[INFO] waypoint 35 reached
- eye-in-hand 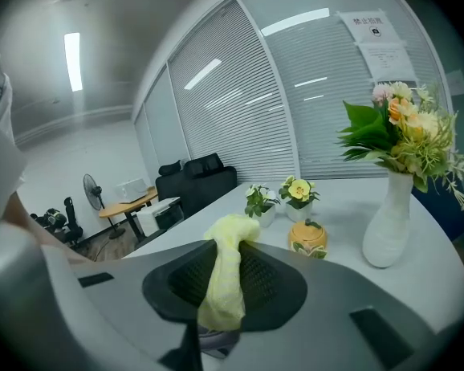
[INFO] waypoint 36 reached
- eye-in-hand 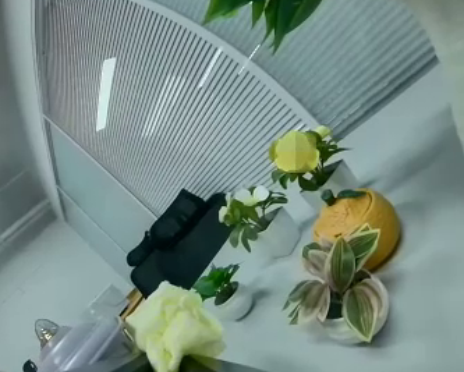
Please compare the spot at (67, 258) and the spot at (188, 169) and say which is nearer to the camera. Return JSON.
{"estimate": "spot at (188, 169)"}
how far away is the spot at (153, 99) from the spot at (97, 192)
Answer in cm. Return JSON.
{"estimate_cm": 120.7}
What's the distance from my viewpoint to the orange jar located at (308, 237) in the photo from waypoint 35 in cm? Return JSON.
{"estimate_cm": 24.3}
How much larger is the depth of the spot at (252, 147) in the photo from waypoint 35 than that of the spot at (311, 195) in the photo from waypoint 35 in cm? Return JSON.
{"estimate_cm": 53.8}
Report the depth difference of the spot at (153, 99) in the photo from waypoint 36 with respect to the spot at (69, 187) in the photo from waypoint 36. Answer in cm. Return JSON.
{"estimate_cm": -101.8}
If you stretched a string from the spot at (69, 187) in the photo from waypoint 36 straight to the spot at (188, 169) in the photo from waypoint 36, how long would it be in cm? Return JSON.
{"estimate_cm": 182.7}
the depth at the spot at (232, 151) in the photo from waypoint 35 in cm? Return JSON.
{"estimate_cm": 98.7}
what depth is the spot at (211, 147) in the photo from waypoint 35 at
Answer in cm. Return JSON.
{"estimate_cm": 110.0}
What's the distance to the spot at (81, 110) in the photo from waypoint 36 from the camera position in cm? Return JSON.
{"estimate_cm": 119.5}
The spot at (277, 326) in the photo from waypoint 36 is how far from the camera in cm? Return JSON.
{"estimate_cm": 23.1}
